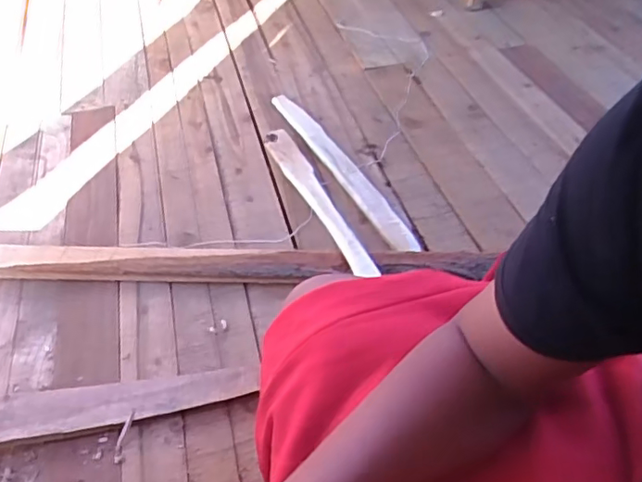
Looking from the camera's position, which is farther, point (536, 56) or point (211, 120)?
point (536, 56)

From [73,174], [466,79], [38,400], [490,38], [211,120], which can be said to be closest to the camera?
[38,400]

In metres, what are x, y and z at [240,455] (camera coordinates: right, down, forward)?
(-0.091, 0.242, 0.627)

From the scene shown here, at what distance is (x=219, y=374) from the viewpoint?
675mm

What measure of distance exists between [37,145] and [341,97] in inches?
23.45

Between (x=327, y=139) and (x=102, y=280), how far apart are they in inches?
18.58

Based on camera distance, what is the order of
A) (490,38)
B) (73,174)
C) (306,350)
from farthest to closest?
(490,38) > (73,174) > (306,350)

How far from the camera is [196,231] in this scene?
2.867 ft

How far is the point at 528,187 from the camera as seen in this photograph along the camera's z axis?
3.145 feet

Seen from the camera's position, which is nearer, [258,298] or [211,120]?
[258,298]

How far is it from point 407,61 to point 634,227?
42.45 inches

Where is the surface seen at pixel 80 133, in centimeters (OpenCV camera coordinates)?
(-44.8, -19.9, 103.3)

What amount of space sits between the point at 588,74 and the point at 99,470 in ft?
4.129

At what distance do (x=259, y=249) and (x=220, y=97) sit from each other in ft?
1.489

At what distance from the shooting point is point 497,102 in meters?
1.157

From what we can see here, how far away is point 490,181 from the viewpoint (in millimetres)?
976

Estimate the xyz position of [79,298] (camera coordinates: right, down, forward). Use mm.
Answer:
(-338, 80, 777)

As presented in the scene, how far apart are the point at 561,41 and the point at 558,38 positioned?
0.053 ft

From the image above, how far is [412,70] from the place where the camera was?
124.4cm

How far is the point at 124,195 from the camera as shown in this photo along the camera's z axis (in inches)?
36.31

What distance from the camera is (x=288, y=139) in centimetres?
102.1

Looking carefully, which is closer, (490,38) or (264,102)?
(264,102)

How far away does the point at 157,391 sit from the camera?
2.177ft
